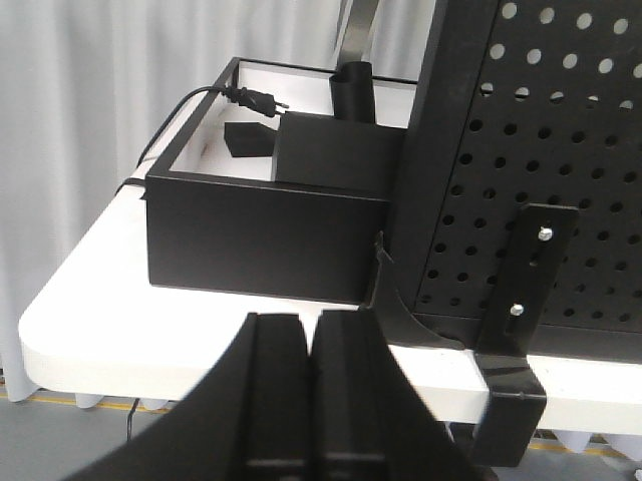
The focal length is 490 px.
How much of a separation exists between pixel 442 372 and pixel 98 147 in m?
0.891

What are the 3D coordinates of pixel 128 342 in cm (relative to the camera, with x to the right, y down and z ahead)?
(-9.2, 6.3, 25.6)

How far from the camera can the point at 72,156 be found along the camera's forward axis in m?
0.944

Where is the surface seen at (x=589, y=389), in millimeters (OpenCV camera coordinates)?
(150, 91, 269)

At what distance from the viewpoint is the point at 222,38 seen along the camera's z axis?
0.906 meters

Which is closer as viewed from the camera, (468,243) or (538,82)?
(538,82)

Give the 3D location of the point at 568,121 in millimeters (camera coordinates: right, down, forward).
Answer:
(114, -43, 220)

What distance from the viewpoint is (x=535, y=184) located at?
23.4cm

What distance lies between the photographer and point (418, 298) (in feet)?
0.858

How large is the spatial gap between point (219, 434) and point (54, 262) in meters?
1.137

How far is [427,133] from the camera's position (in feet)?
0.725

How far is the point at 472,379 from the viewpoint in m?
0.264

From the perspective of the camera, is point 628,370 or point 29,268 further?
point 29,268

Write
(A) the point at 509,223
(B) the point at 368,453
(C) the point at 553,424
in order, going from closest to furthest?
1. (B) the point at 368,453
2. (A) the point at 509,223
3. (C) the point at 553,424

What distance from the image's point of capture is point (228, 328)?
10.75 inches

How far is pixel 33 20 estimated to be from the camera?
85.8cm

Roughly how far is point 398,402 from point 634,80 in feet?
0.660

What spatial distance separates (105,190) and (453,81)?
3.102 feet

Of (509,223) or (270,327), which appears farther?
(509,223)

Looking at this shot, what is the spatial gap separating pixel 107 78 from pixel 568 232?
35.62 inches

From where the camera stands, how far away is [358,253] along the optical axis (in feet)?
0.934

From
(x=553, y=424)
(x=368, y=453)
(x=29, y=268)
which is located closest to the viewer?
(x=368, y=453)

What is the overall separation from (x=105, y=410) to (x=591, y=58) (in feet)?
4.254
